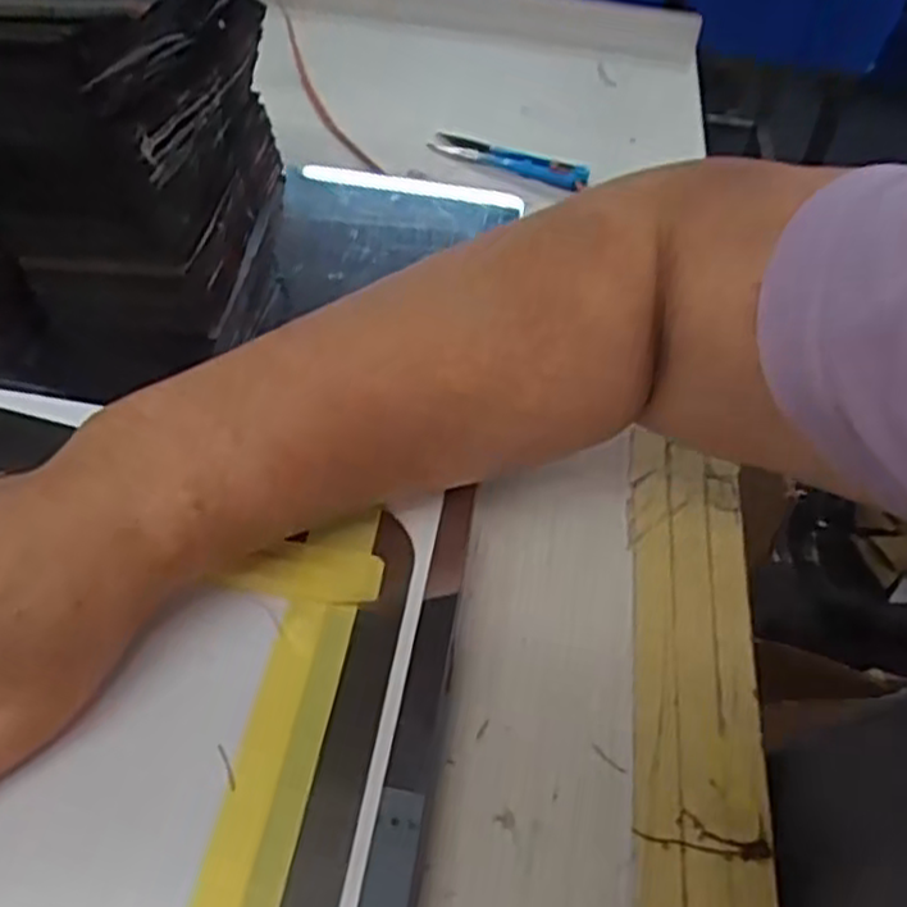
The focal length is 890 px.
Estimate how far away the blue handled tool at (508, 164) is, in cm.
56.4
